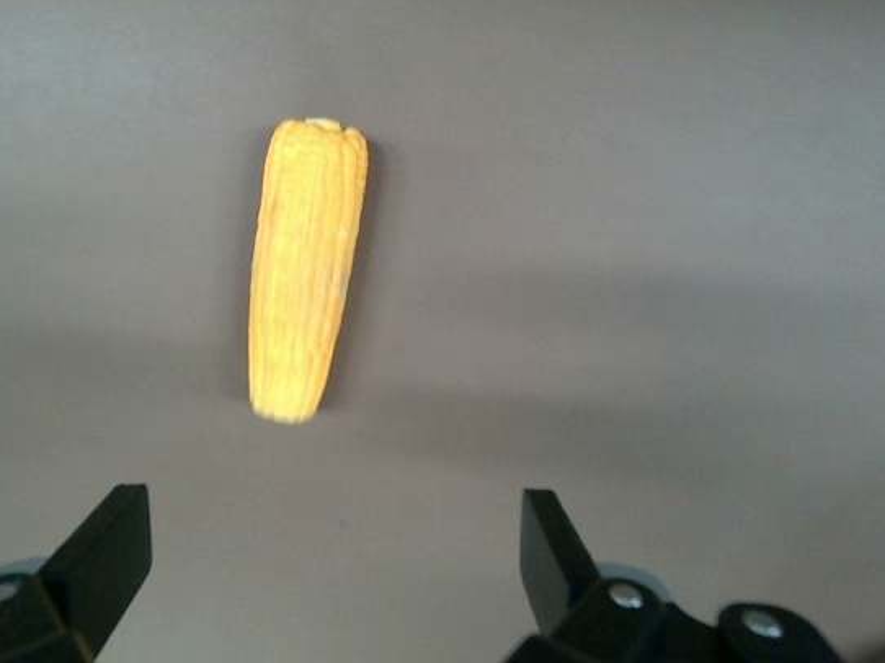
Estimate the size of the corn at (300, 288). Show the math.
Actual span ≈ 15.5 cm
Edges: (284, 422), (322, 119)
Span in pixels = √((322 - 284)² + (422 - 119)²) = 305 px
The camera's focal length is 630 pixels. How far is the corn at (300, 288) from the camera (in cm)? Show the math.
Distance from the camera = focal length · actual span / span in pixels = 630 · 15.5 / 305 = 32.0 cm
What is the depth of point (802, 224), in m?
0.34
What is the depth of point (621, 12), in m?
0.33
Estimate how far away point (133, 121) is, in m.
0.34
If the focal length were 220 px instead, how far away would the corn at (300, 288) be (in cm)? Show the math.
Distance from the camera = focal length · actual span / span in pixels = 220 · 15.5 / 305 = 11.2 cm
